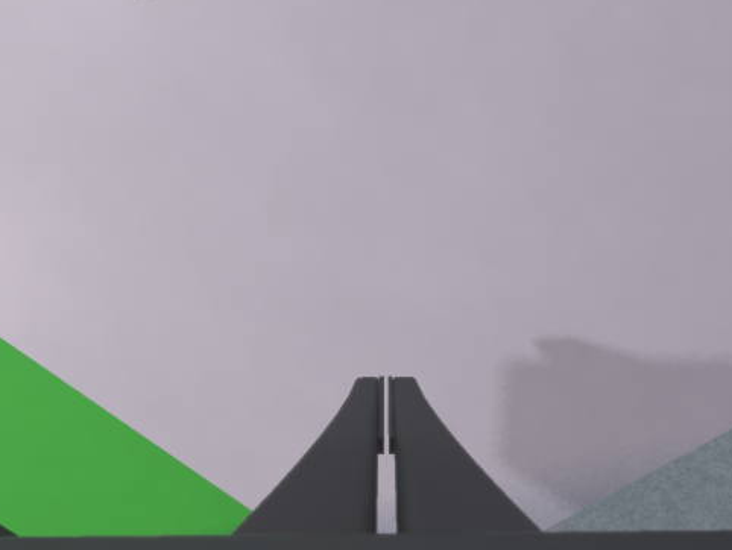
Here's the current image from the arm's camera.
<question>Who's closer to the camera, the spot at pixel (340, 140) or the spot at pixel (656, 414)?
A) the spot at pixel (656, 414)
B) the spot at pixel (340, 140)</question>
<answer>B</answer>
<question>Along the viewing direction, how far away is the spot at pixel (318, 249)?
A) 112mm
B) 215mm</question>
<answer>B</answer>
<question>I want to know how far the spot at pixel (542, 327) is from the camera.
A) 225mm
B) 322mm</question>
<answer>A</answer>
<question>Based on this photo, what's the distance between the spot at pixel (656, 414) and the spot at pixel (492, 146)?
A) 96mm
B) 158mm</question>
<answer>B</answer>
<question>What is the depth value of the spot at pixel (450, 363)?
A) 532mm
B) 355mm
C) 237mm
D) 158mm</question>
<answer>C</answer>
<question>Calculate the distance from the spot at pixel (340, 140) to the spot at pixel (47, 196).
A) 57mm
B) 265mm
C) 123mm
D) 574mm</question>
<answer>C</answer>
<question>How far apart are the spot at pixel (542, 327) and the spot at pixel (450, 363) in real space, point to point?
A) 45mm
B) 22mm</question>
<answer>A</answer>
